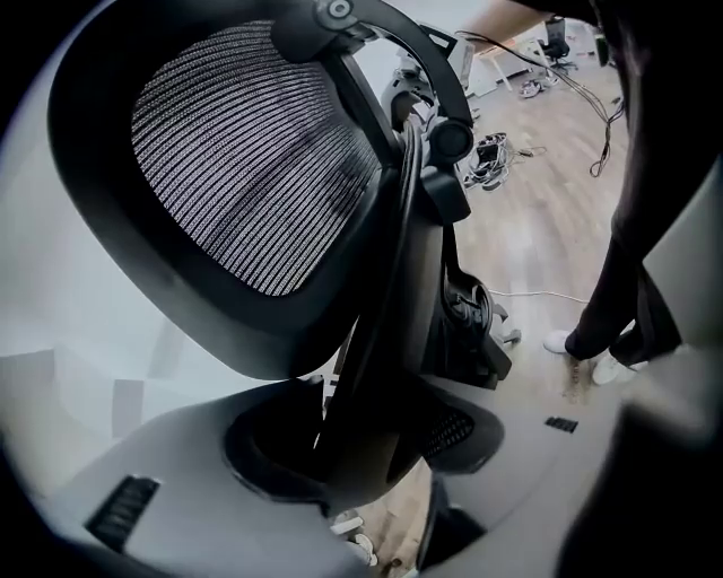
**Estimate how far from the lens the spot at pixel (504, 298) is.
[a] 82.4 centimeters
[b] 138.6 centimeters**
[a] 82.4 centimeters

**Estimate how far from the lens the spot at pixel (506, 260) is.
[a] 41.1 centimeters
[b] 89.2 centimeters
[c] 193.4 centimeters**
[b] 89.2 centimeters

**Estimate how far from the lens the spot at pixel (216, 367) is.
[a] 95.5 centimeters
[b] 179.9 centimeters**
[a] 95.5 centimeters

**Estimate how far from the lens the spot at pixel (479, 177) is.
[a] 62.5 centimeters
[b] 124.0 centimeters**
[b] 124.0 centimeters

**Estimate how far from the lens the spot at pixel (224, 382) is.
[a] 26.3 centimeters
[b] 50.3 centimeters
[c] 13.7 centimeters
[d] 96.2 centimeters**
[d] 96.2 centimeters

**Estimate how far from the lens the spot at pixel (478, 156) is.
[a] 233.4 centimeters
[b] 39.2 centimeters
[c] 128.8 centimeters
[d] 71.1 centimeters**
[c] 128.8 centimeters

